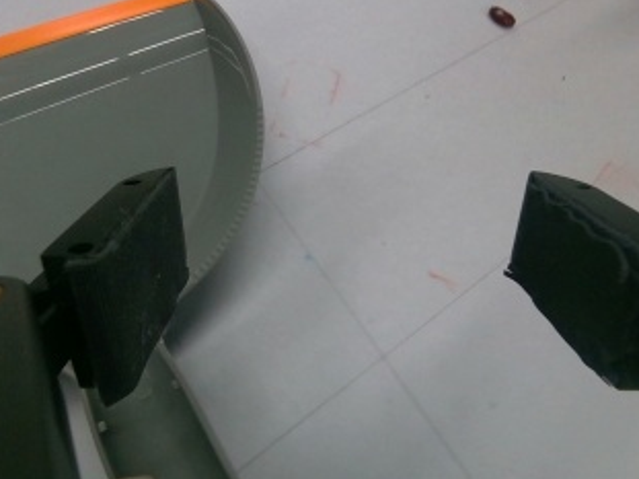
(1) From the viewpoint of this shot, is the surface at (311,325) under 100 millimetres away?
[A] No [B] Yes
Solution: [A]
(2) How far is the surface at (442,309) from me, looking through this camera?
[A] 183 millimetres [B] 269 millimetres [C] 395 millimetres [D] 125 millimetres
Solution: [A]
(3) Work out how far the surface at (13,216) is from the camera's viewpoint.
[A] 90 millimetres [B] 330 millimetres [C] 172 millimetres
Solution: [C]
